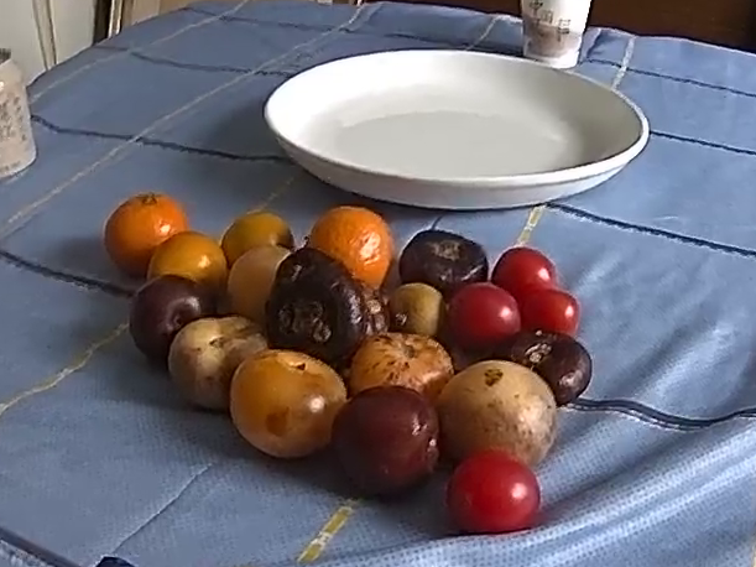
I need the paper cup at the white bowl at (391, 126). Do I move it left or right in the picture? left
Which way, up or down in the image, would the paper cup have to slide to end up at the white bowl at (391, 126)? down
which way should the red tomato at (494, 495) move sideways to be horizontally centered in the image? one word please. left
